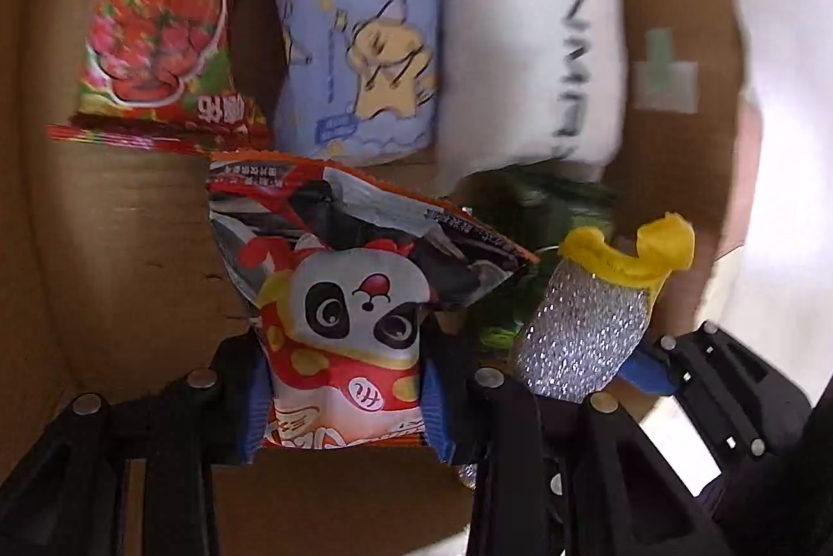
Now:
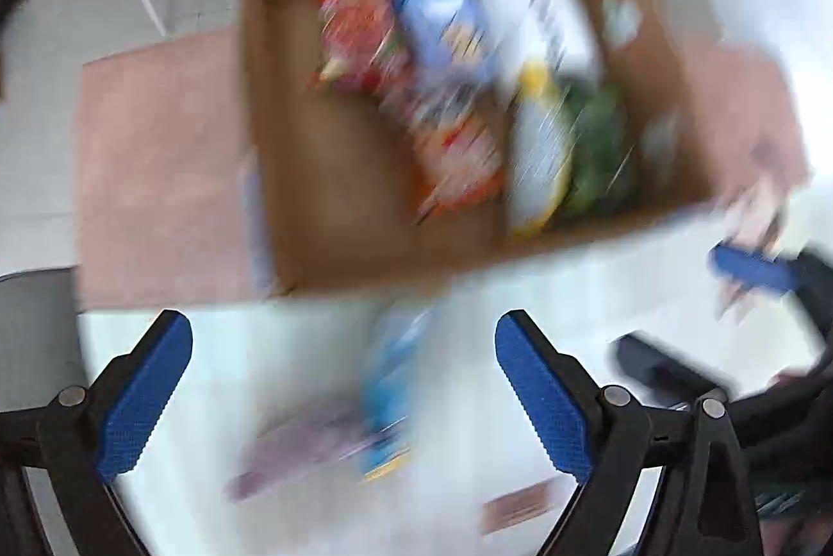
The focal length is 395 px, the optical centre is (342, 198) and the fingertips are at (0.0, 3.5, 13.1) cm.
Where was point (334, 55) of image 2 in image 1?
[102, 61]
